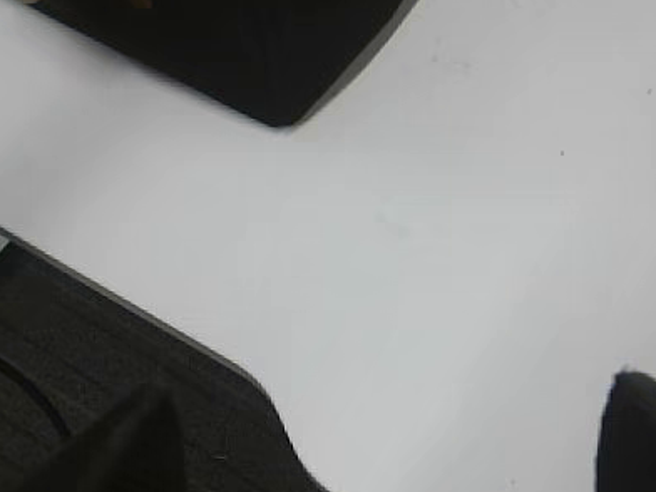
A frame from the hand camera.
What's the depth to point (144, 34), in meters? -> That's 0.372 meters.
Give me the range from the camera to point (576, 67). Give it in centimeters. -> Around 38.0 centimeters.
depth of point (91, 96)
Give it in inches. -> Around 15.8 inches.
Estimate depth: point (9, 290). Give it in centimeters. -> It's about 126.0 centimeters away.
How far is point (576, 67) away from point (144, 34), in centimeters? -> Straight line: 19.6 centimeters.
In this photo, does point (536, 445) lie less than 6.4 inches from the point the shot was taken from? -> nope
